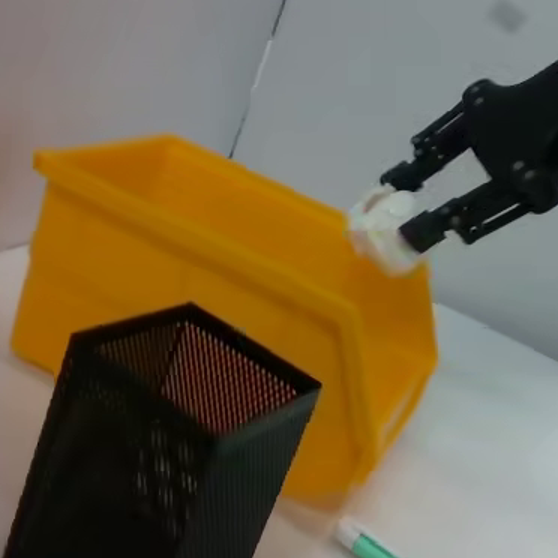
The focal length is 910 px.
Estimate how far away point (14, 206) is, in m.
0.608
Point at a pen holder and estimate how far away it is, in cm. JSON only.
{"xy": [177, 419], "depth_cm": 30.5}
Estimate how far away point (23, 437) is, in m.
0.438
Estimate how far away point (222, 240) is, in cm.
43.3
